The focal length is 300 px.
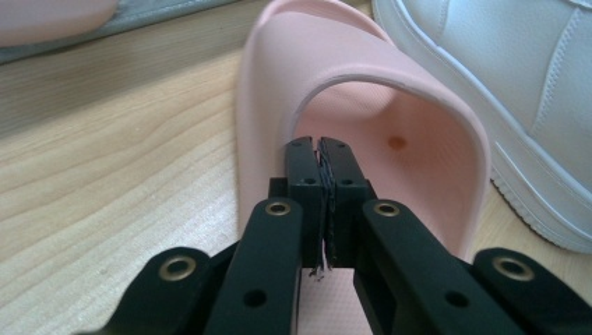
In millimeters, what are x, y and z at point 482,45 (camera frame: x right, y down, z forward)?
(115, -75, 185)

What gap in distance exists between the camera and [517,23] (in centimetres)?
17.1

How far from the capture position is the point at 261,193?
0.423 ft

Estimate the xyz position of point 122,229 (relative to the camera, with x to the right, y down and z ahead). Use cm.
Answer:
(-7.5, 2.7, 12.9)

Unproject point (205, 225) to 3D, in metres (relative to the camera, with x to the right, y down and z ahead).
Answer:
(-0.041, 0.027, 0.139)

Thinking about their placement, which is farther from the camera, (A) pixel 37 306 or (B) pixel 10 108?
(B) pixel 10 108

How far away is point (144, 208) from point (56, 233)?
3.3cm

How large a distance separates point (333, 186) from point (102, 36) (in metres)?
0.178

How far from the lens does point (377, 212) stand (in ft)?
0.237

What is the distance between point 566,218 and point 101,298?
0.230 meters

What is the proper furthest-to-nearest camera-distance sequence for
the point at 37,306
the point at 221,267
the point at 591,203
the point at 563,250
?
the point at 563,250
the point at 591,203
the point at 37,306
the point at 221,267

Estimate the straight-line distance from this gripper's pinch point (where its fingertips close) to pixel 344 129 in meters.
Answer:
0.086

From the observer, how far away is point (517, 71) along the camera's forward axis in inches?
6.67

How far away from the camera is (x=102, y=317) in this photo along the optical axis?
0.113m

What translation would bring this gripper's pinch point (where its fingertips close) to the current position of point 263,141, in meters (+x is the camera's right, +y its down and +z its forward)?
(-0.018, -0.006, 0.019)

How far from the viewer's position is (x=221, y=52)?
0.197 metres

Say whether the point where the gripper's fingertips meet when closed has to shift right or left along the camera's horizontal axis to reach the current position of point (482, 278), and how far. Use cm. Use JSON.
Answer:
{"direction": "right", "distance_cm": 3.1}

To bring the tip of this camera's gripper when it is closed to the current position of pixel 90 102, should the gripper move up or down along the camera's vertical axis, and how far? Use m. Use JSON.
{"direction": "up", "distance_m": 0.029}

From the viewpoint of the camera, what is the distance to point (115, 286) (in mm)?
118

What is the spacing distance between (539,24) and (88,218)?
0.243m

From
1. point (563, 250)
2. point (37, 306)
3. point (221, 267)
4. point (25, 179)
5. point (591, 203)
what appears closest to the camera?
point (221, 267)

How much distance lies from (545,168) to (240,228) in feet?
0.551

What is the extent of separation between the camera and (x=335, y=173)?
0.084 meters

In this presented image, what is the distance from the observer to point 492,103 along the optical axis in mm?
182

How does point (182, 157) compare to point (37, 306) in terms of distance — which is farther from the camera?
point (182, 157)

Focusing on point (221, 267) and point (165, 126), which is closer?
point (221, 267)

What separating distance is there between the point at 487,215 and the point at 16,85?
10.51 inches
